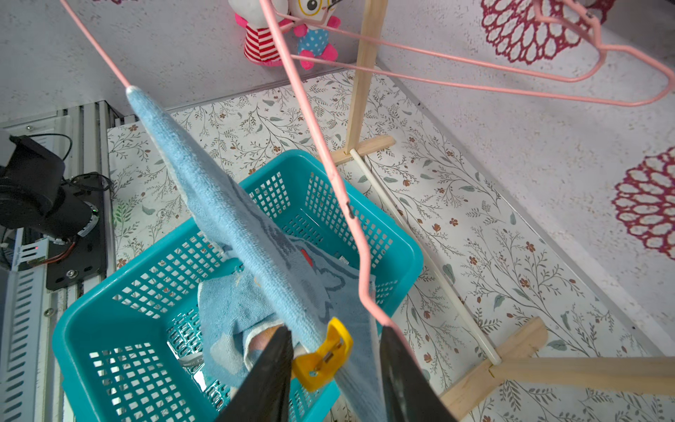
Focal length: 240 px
| lateral correction for the teal basket @ x=125, y=333 (centimeters) | 25.8 to the left |
| fingertips to the teal basket @ x=125, y=333 along approach axis (centimeters) | 12.9 |
